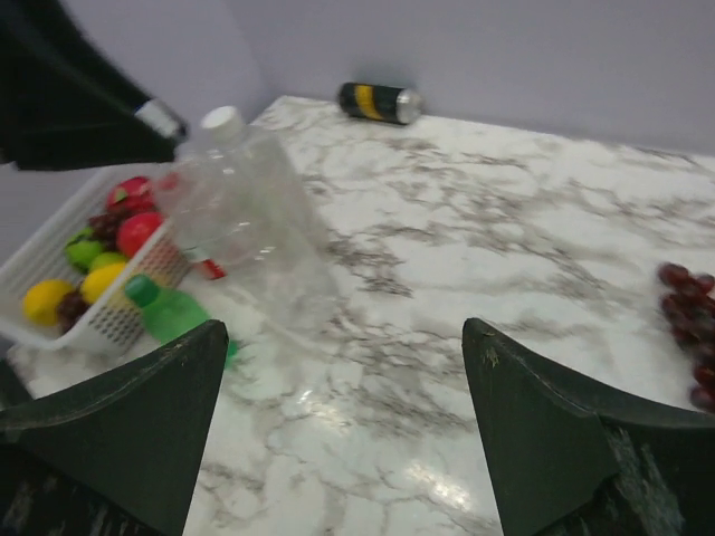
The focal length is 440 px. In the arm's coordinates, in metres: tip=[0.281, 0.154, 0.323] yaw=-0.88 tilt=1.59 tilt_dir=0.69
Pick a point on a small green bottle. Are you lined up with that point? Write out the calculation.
Small green bottle: pixel (172, 313)
Going straight down, the gripper lands at: (453, 520)
Offset right in the picture ≈ -0.256 m
Offset up in the picture ≈ 0.190 m
Picture right, in the arm's axes = (cos(yaw), sin(yaw)) = (cos(-0.88), sin(-0.88)) = (0.637, -0.771)
Picture up, in the arm's axes = (-sin(yaw), cos(yaw)) = (0.771, 0.637)
Move = offset right × picture right + offset up × picture up = -0.256 × (0.637, -0.771) + 0.190 × (0.771, 0.637) = (-0.017, 0.318) m
Goal = tip + move = (0.281, 0.154) + (-0.017, 0.318) = (0.264, 0.472) m
Distance to move = √((-0.017)² + 0.318²) = 0.318 m
Lined up (within 0.02 m)? 0.318 ≥ 0.02, so no
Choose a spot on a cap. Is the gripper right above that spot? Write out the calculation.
Cap: pixel (221, 122)
Going straight down, the gripper lands at: (453, 520)
Offset right in the picture ≈ -0.161 m
Offset up in the picture ≈ 0.329 m
Picture right, in the arm's axes = (cos(yaw), sin(yaw)) = (cos(-0.88), sin(-0.88)) = (0.637, -0.771)
Picture up, in the arm's axes = (-sin(yaw), cos(yaw)) = (0.771, 0.637)
Move = offset right × picture right + offset up × picture up = -0.161 × (0.637, -0.771) + 0.329 × (0.771, 0.637) = (0.151, 0.334) m
Goal = tip + move = (0.281, 0.154) + (0.151, 0.334) = (0.432, 0.488) m
Distance to move = √(0.151² + 0.334²) = 0.367 m
Lined up (within 0.02 m)? 0.367 ≥ 0.02, so no
